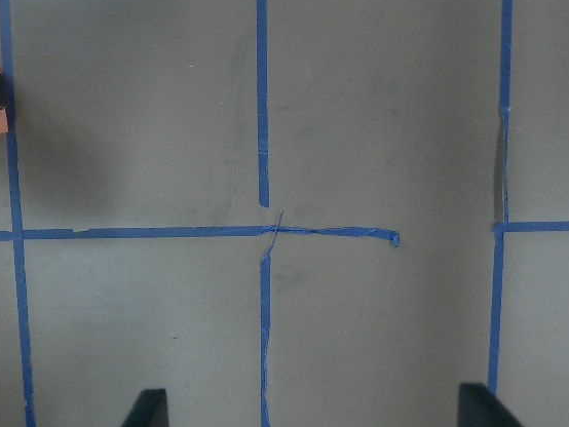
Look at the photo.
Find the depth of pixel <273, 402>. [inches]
I'd estimate 19.5 in.
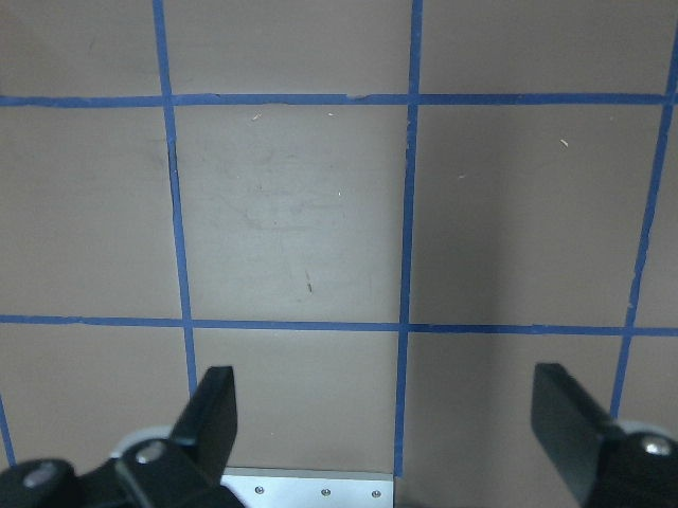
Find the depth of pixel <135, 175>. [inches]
I'd estimate 20.0 in.
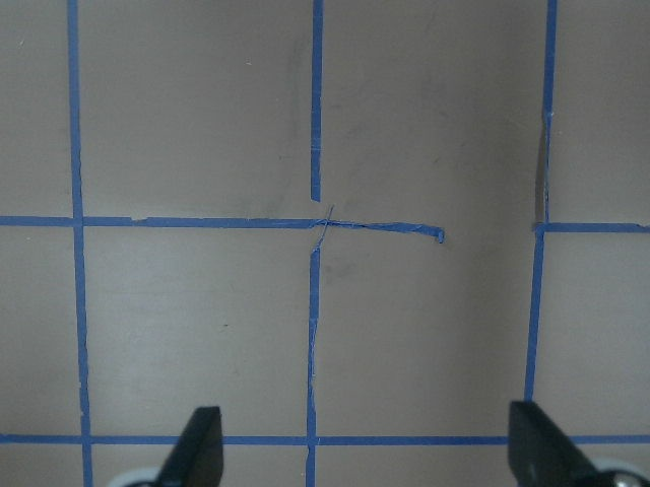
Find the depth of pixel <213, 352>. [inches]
I'd estimate 19.9 in.
